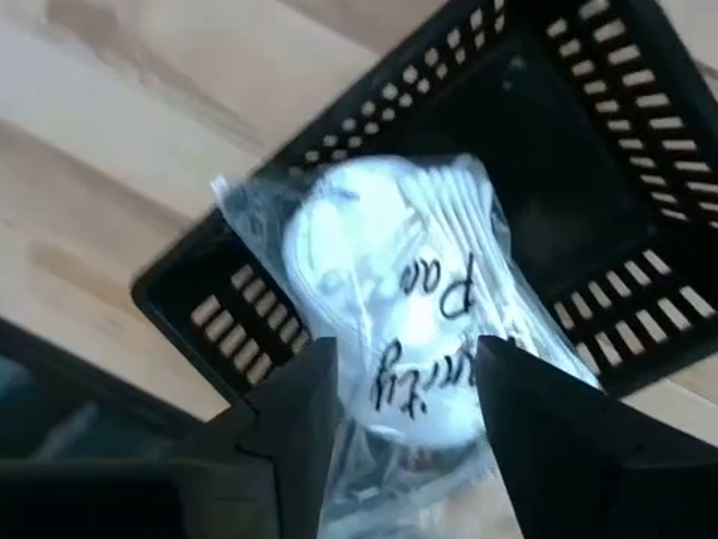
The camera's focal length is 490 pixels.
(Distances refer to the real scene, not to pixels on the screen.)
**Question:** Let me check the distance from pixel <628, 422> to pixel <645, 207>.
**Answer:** 12.0 centimeters

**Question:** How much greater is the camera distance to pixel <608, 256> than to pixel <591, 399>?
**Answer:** 9.6 centimeters

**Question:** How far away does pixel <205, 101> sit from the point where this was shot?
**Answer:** 18.1 centimeters

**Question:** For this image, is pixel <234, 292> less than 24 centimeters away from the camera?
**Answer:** Yes

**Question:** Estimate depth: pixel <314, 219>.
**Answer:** 11.3 centimeters

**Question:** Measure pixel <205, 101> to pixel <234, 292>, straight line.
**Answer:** 7.4 centimeters

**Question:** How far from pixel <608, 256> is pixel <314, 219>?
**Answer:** 11.3 centimeters

